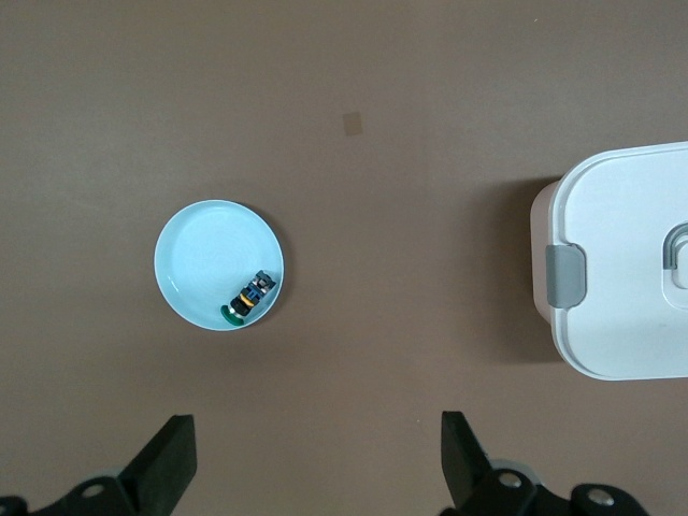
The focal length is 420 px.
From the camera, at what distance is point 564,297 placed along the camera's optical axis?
417mm

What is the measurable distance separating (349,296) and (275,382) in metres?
0.173

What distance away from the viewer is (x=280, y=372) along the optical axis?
0.617m

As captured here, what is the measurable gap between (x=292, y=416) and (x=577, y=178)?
0.491m

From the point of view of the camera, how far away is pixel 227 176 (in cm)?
58.1

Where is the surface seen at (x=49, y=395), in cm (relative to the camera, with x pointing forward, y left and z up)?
(64.9, 46.8, -20.8)

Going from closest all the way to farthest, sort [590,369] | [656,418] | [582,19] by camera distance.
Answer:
[590,369] → [582,19] → [656,418]

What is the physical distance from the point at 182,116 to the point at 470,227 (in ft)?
1.395

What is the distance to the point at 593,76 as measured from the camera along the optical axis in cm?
53.0

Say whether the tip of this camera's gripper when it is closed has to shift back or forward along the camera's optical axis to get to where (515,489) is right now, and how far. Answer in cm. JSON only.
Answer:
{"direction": "back", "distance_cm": 6.5}

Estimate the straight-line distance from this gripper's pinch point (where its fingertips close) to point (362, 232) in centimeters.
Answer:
42.9

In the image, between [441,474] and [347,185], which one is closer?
[347,185]

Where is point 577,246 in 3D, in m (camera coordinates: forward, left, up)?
(0.412, -0.229, 0.016)

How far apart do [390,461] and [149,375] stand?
389mm

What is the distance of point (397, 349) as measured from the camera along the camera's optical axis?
60.0 centimetres

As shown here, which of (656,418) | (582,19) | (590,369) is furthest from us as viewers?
(656,418)

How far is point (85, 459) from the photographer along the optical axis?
0.661m

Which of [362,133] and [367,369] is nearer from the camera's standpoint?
[362,133]

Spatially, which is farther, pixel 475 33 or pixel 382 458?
pixel 382 458

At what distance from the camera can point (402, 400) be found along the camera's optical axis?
61.0cm

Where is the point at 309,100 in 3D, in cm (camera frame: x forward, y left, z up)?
(55.9, 5.2, 21.8)

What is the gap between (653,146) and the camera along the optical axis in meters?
0.393

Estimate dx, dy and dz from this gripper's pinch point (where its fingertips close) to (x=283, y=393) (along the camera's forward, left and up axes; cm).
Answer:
(45.7, 8.6, -13.4)

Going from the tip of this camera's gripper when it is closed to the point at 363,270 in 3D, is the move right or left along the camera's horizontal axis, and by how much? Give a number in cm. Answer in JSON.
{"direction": "right", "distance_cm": 3.3}

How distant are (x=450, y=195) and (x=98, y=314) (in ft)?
1.793

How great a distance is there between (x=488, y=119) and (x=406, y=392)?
0.396 metres

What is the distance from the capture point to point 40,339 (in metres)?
0.637
